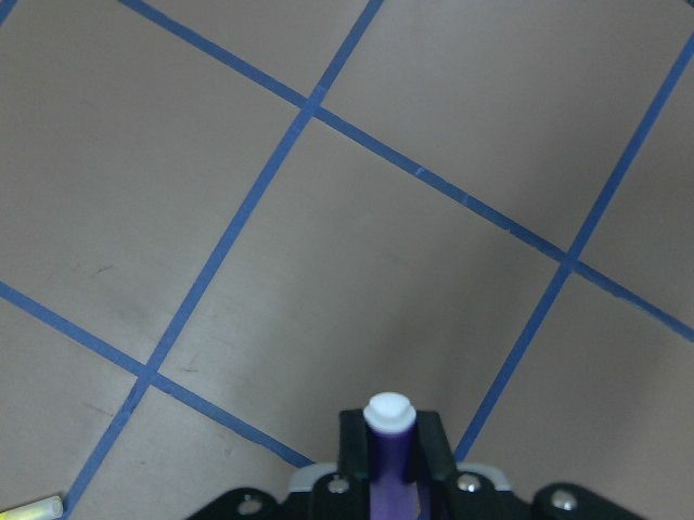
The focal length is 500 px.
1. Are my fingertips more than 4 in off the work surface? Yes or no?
Yes
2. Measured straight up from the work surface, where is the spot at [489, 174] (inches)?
0.0 in
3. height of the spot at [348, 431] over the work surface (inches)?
9.8 in
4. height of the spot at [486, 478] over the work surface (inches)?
11.0 in
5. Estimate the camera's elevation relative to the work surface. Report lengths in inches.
15.4 in
